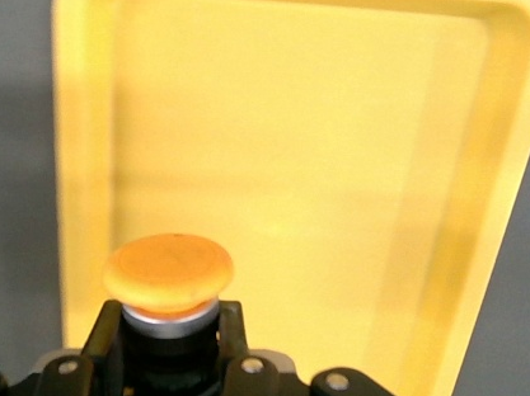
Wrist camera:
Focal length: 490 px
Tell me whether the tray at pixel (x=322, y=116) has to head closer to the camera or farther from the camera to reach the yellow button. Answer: closer
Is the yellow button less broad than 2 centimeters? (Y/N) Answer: N
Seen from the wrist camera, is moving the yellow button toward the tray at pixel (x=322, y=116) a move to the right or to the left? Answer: right
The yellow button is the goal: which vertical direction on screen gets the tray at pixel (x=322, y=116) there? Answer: down
